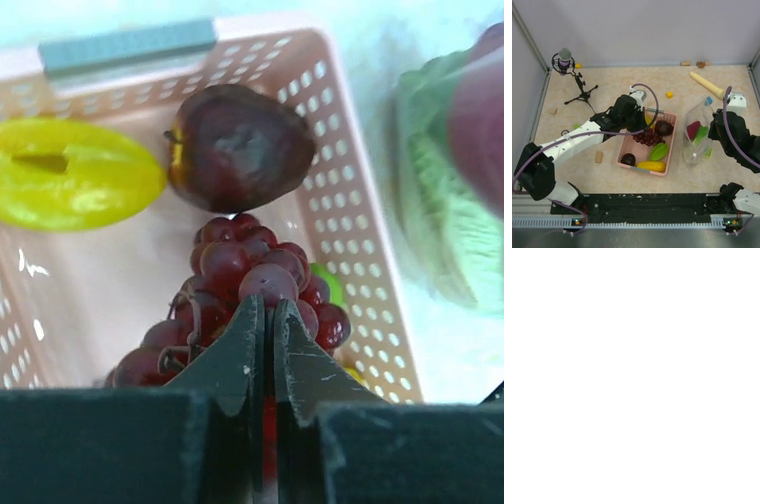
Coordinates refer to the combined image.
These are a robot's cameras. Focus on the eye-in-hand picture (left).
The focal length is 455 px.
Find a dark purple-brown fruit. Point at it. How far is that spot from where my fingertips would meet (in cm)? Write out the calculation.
Where the fingertips would meet: at (268, 311), depth ≈ 14.9 cm
Dark purple-brown fruit: at (239, 147), depth ≈ 23.3 cm
Forward = object depth − fingertip depth = 23.3 − 14.9 = 8.4 cm
Right of the fingertips ≈ -1.5 cm
Down from the fingertips ≈ -7.3 cm
Total distance = √(forward² + right² + down²) = √(8.4² + (-1.5)² + (-7.3)²) = 11.2 cm
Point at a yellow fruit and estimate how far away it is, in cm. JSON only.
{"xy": [65, 175], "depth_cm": 22.1}
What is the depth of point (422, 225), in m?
0.30
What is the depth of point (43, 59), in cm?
19.0
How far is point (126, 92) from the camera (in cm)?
24.5
